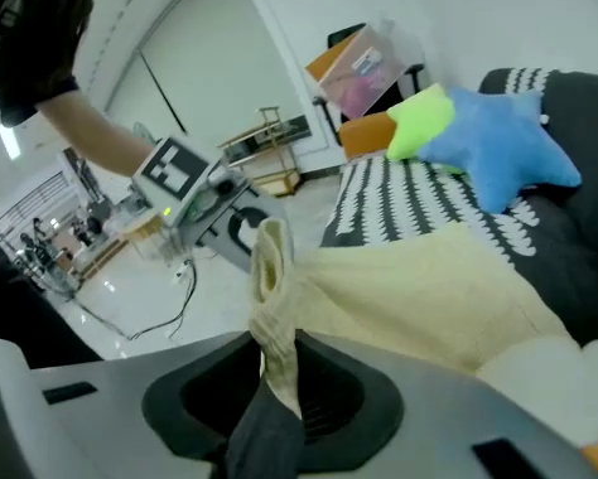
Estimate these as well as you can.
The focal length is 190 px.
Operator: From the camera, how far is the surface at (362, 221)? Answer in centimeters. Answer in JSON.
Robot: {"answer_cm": 41.7}
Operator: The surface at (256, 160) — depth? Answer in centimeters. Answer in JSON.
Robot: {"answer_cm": 181.3}
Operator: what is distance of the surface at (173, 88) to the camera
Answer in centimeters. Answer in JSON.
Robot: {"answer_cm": 171.0}
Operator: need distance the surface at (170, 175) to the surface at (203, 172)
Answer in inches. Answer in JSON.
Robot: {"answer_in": 1.3}
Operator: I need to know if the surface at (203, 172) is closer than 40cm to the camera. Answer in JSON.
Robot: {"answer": true}
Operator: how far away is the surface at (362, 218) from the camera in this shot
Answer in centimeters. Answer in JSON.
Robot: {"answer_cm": 42.3}
